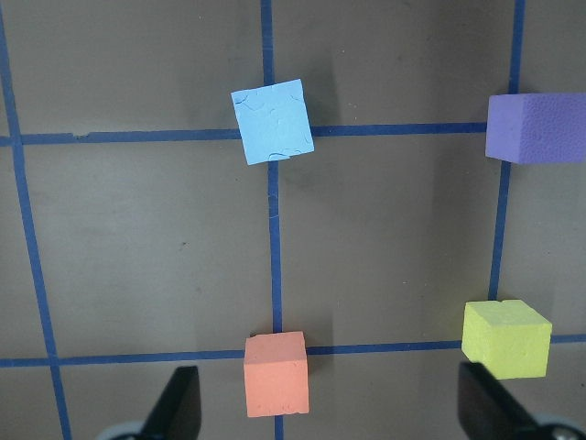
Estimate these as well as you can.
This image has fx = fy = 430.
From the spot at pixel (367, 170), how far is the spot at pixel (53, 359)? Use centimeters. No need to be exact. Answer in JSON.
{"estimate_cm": 39}

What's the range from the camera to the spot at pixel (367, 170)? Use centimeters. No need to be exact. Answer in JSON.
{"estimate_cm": 43}

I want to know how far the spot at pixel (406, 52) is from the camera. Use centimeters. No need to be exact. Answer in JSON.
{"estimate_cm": 40}

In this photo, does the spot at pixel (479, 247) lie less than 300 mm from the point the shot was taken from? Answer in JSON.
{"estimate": false}

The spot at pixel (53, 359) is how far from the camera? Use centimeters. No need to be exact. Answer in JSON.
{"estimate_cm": 46}

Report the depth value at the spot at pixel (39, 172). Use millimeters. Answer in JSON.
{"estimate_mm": 415}

